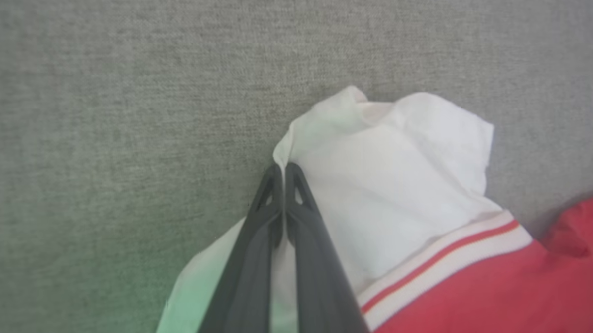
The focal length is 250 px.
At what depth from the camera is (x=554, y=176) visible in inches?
5.51

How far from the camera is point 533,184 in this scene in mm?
135

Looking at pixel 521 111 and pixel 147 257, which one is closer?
pixel 147 257

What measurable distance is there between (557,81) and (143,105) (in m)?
0.214

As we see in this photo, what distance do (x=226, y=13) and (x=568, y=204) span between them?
216 millimetres

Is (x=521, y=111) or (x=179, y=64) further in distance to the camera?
(x=521, y=111)

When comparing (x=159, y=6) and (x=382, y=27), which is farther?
(x=382, y=27)

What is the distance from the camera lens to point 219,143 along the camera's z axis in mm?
93

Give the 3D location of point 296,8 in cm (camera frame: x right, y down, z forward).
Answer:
(0.0, -6.4, 9.7)

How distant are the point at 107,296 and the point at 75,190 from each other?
3.9cm

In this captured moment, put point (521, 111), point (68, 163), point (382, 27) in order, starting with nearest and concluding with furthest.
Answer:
point (68, 163)
point (382, 27)
point (521, 111)

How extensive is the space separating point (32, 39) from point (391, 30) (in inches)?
5.36

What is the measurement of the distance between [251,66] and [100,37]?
2.06 inches

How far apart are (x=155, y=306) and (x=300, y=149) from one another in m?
0.079

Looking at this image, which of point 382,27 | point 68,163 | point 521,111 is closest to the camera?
point 68,163

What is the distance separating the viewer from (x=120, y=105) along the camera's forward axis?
8.5cm

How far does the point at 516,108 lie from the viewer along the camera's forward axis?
12.8 cm

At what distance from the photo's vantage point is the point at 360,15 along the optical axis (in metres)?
0.104

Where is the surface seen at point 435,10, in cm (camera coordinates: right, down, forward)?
(6.6, -7.4, 11.3)

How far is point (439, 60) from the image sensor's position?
4.51 inches

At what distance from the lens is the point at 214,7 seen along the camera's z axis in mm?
90

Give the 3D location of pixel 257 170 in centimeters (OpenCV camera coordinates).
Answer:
(-1.5, 0.1, 9.7)

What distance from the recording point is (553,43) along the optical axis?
5.29 inches
